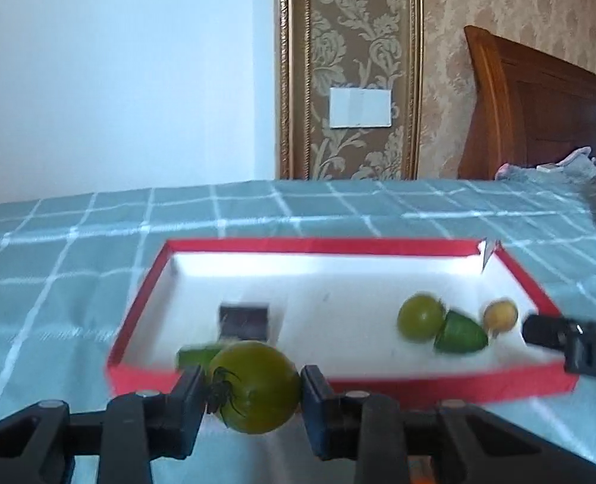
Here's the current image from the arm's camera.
Prompt: Work out how far the point at (509, 173) is from the camera's viewpoint.
Response: 108.6 cm

Prompt: Straight-line distance, the point at (14, 33) to the point at (560, 69)?
Response: 166.0 cm

Prompt: distance camera the point at (463, 291)
Response: 38.4 cm

Prompt: Which is nearer to us in this shot, the point at (504, 202) or the point at (260, 385)?
Response: The point at (260, 385)

